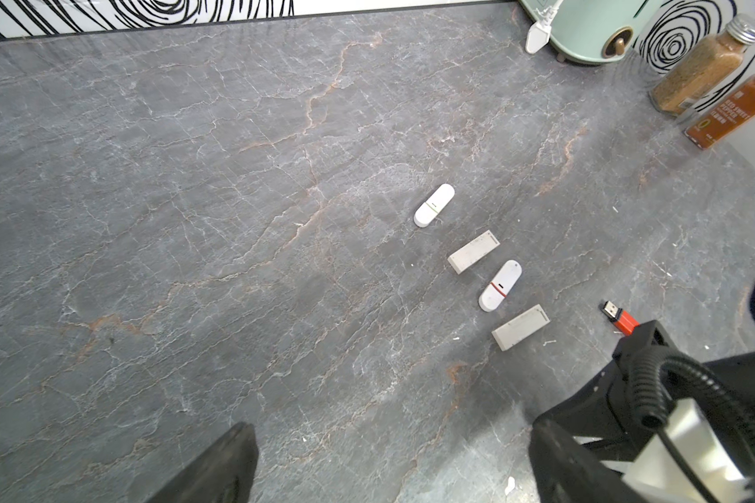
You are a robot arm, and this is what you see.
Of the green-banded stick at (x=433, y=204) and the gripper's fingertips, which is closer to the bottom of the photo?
the gripper's fingertips
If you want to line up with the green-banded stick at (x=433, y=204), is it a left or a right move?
right
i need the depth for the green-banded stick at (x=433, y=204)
0.300 meters
